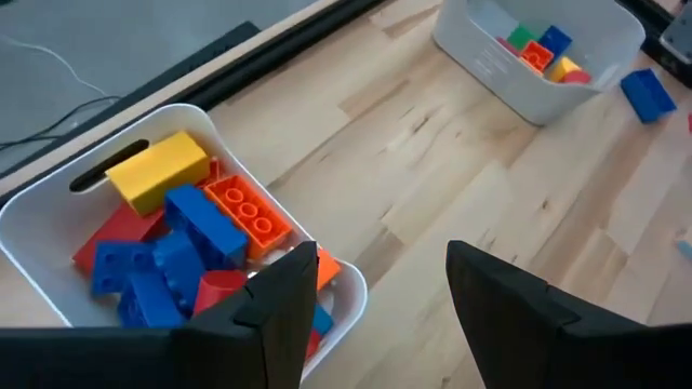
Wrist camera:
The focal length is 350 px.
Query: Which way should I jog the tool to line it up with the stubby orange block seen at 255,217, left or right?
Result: left
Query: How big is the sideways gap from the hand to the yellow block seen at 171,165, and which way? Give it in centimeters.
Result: 13.7 left
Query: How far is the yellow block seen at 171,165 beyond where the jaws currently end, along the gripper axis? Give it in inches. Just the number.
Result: 5.7
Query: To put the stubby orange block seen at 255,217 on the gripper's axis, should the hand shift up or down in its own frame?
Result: down
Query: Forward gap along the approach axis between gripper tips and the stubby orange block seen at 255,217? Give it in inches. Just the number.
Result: 5.7
